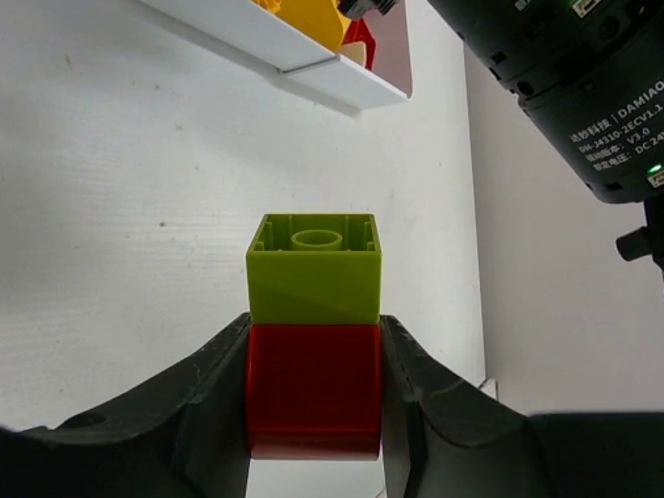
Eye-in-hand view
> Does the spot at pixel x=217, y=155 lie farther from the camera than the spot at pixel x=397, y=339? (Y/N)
Y
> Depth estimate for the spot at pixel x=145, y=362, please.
I'd say 0.219 metres.
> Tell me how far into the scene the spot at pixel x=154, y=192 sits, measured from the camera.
It's about 0.232 metres away.
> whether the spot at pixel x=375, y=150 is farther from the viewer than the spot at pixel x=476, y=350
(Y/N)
N
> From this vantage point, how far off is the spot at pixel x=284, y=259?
About 0.122 metres from the camera.
